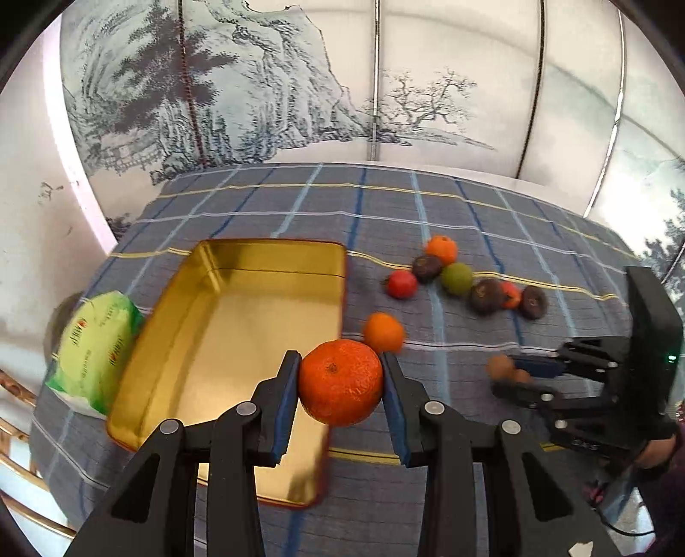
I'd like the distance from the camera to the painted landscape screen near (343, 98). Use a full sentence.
In this image, the depth of the painted landscape screen near (343, 98) is roughly 55.7 cm.
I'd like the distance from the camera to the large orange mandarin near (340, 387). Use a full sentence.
In this image, the depth of the large orange mandarin near (340, 387) is roughly 9.6 cm.
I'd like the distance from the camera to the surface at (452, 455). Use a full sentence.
In this image, the depth of the surface at (452, 455) is roughly 5.6 cm.
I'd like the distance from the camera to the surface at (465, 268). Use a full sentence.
In this image, the depth of the surface at (465, 268) is roughly 26.6 cm.
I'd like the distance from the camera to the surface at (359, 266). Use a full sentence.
In this image, the depth of the surface at (359, 266) is roughly 30.7 cm.
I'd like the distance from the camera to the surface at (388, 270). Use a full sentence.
In this image, the depth of the surface at (388, 270) is roughly 30.9 cm.
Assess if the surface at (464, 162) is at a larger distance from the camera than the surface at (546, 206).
yes
